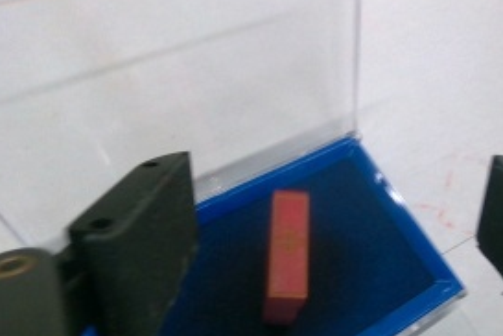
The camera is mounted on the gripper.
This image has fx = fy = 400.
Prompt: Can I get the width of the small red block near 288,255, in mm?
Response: approx. 11 mm

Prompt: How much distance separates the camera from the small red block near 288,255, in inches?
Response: approx. 4.6 in

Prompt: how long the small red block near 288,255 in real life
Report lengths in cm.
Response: approx. 4.4 cm

